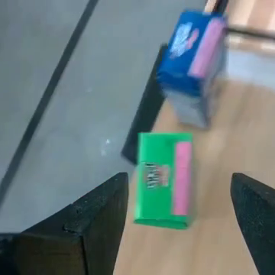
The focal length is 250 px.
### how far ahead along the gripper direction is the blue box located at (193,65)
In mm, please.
114 millimeters.

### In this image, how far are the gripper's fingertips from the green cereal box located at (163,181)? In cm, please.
7.8 centimeters.

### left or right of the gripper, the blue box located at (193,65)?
Right.

